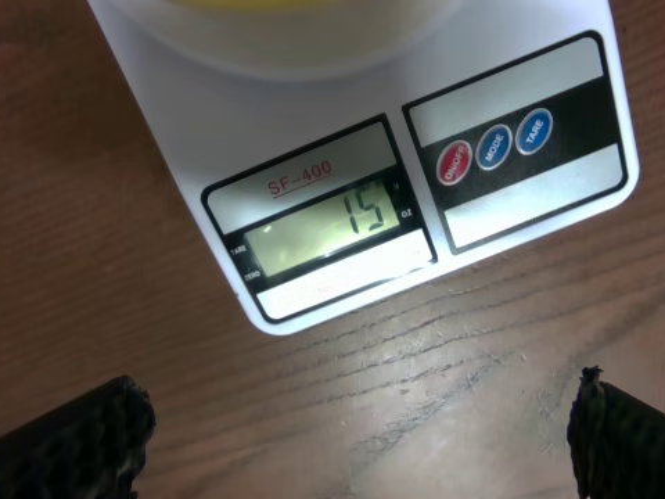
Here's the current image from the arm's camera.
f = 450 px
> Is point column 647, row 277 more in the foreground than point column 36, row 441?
no
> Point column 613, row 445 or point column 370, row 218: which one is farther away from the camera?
point column 370, row 218
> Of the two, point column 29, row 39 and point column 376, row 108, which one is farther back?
point column 29, row 39
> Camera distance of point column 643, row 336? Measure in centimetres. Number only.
18.0
